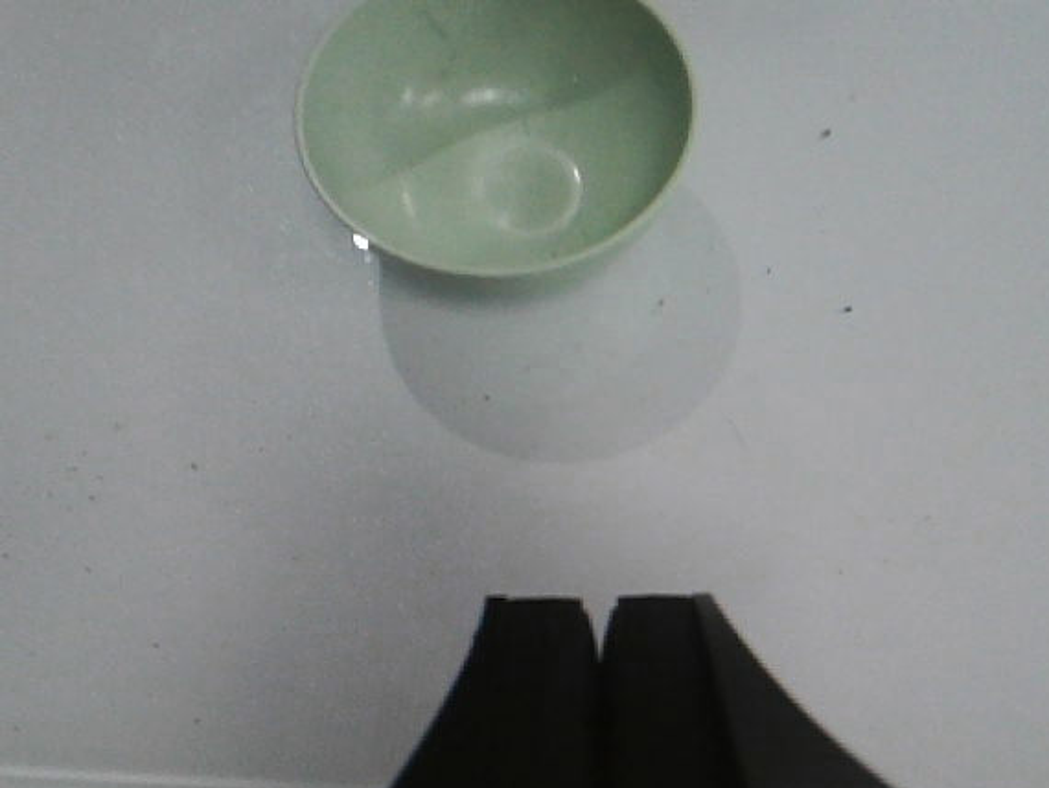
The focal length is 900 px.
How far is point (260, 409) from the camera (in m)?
0.330
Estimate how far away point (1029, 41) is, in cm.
39.3
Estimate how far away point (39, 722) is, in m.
0.293
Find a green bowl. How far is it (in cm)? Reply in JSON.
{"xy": [484, 137], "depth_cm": 37.4}
